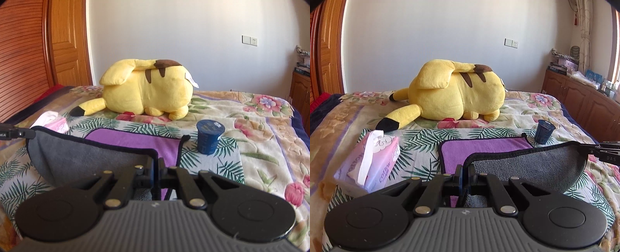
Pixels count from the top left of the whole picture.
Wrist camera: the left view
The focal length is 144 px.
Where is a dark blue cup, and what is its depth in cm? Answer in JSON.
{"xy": [210, 136], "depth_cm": 28.5}
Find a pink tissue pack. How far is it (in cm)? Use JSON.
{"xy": [56, 122], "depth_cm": 37.6}
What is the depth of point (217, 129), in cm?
29.4
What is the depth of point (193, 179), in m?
0.08
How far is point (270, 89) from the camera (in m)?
1.09
